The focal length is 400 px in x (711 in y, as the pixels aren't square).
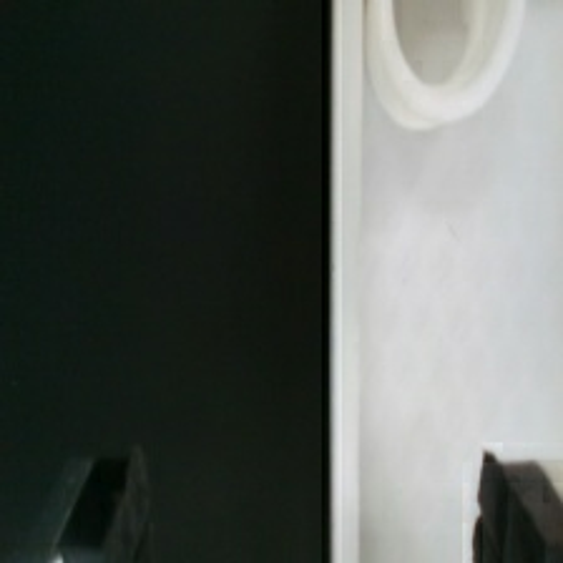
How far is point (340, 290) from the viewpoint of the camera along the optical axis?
10.2 cm

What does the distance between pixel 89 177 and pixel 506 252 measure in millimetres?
131

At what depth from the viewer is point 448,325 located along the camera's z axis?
123 mm

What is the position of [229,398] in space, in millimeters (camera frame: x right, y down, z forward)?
(-19, 23, 133)

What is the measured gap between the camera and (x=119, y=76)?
0.12 metres

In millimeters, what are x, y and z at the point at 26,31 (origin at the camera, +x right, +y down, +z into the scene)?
(-82, -44, 126)

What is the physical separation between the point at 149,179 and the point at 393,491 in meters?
0.10

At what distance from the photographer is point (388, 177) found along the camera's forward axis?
0.394 feet

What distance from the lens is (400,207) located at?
0.12 m

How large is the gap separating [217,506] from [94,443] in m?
0.04

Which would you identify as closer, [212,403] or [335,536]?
[335,536]

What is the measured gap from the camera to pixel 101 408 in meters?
0.14

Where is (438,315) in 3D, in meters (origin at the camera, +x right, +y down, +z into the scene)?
(0.047, 0.007, 0.123)

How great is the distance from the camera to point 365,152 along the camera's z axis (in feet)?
0.39

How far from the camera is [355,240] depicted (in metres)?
0.10

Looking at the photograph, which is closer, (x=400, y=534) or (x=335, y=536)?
(x=335, y=536)

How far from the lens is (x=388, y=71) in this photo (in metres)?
0.10

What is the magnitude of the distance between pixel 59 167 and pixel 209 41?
2.17 inches

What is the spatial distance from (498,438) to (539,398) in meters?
0.01

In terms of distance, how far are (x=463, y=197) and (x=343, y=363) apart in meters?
0.05
